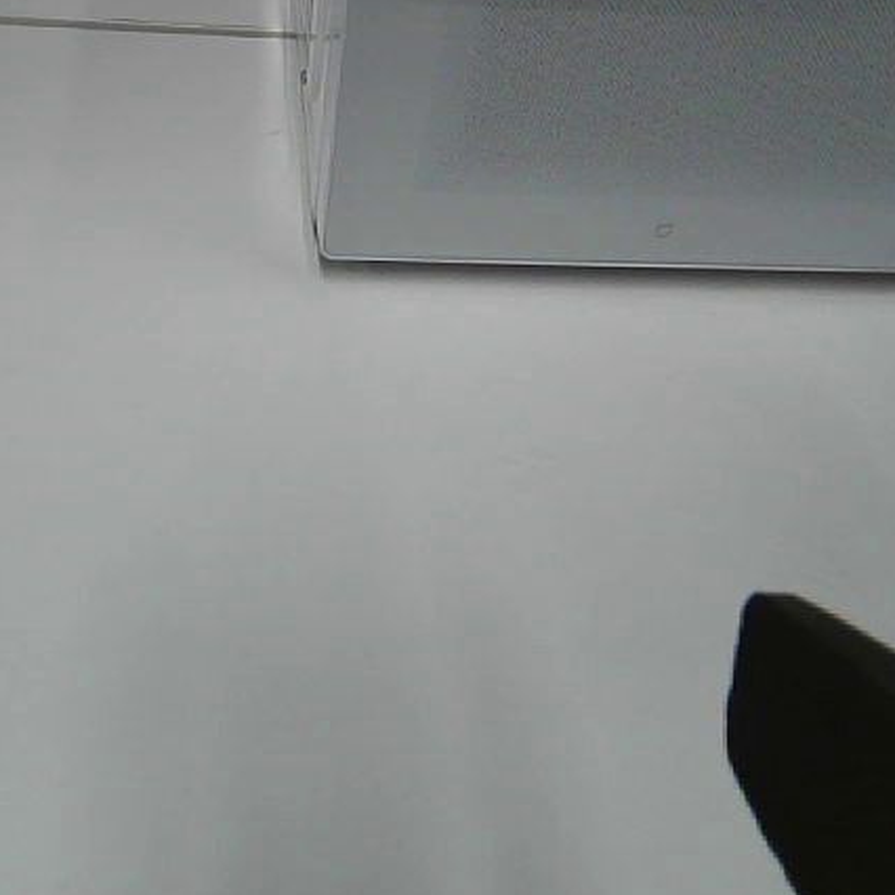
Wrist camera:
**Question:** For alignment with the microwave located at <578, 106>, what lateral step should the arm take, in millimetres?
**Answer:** 119 millimetres right

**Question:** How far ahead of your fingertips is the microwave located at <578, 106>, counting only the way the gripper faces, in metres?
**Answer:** 0.383 metres

